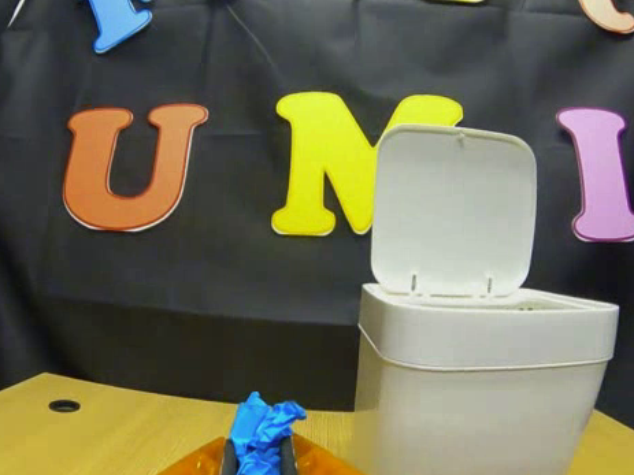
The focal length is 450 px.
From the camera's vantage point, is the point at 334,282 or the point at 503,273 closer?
the point at 503,273

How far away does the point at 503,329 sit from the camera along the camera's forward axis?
0.831 feet

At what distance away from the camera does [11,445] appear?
378mm

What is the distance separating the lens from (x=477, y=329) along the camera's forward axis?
0.830ft

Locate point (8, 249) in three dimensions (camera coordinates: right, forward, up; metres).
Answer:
(-0.604, 0.710, -0.021)

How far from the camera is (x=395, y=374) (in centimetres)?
26.2

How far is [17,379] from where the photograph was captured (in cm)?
69.7

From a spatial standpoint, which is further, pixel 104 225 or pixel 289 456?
pixel 104 225

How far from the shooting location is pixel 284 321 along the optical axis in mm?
698

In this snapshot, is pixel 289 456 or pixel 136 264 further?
pixel 136 264

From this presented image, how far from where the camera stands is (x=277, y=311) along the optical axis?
70.3 cm

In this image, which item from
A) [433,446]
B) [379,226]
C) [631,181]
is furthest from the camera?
[631,181]

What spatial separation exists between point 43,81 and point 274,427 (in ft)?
3.097

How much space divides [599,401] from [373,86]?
2.575 feet

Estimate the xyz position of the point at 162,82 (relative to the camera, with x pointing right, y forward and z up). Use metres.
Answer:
(-0.290, 0.762, 0.345)

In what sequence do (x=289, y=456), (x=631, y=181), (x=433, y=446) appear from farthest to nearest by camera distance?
(x=631, y=181) > (x=433, y=446) > (x=289, y=456)

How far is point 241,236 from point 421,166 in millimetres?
381

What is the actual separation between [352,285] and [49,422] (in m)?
0.523

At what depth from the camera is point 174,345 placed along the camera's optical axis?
27.56 inches

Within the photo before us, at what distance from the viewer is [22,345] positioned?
0.706 meters

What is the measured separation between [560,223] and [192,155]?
0.665 m

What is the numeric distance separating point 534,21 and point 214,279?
862 millimetres

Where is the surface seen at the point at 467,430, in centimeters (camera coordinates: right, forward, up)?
(10.5, 25.5, -14.3)
